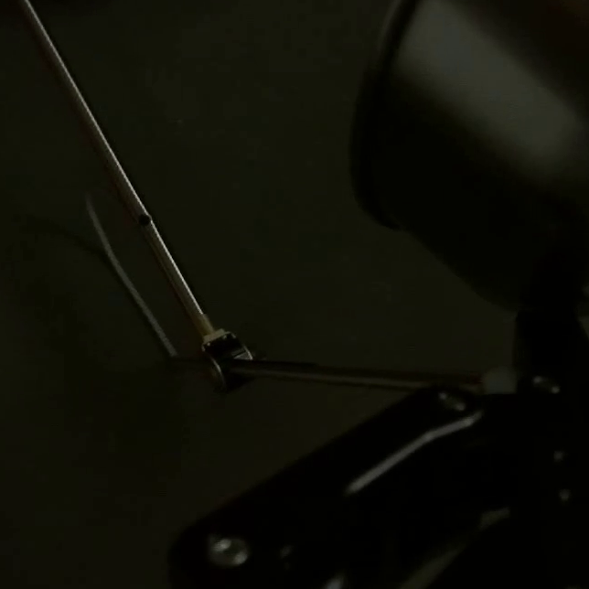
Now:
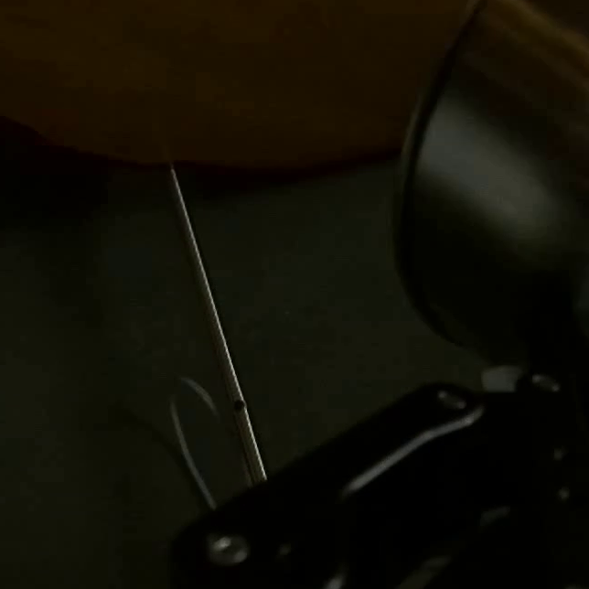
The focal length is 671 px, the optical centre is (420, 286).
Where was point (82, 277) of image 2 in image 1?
out of view
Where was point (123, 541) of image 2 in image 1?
[60, 371]
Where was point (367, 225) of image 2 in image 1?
[254, 13]
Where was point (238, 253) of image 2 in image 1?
[113, 60]
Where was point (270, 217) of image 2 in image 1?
[141, 14]
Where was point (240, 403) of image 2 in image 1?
[145, 218]
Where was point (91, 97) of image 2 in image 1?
out of view
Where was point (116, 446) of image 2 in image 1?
[28, 282]
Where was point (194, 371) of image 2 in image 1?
[93, 196]
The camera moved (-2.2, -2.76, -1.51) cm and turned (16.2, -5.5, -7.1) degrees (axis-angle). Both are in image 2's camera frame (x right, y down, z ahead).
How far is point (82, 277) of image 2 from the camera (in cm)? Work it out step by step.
Same point in image 1: out of view, so can't triangulate
Depth by eye ≈ 90.7 cm
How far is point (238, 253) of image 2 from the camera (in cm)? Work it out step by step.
Same point in image 1: (113, 60)
Lens distortion: small
Corrected for the turn = (113, 60) rotated by (-16.2, 5.5, 7.1) degrees = (219, 233)
Shift in y = 233 - 253 = -20 px
Pixels from centre = 233 - 286 = -53 px
Depth = (focal length * move down - pixels from centre * move ahead) / shift = (671 * (-2.76) - (-53) * (-1.51)) / (-20) = (-1851.96 - 80.03) / (-20) = -1931.99 / (-20) = 96.6 cm
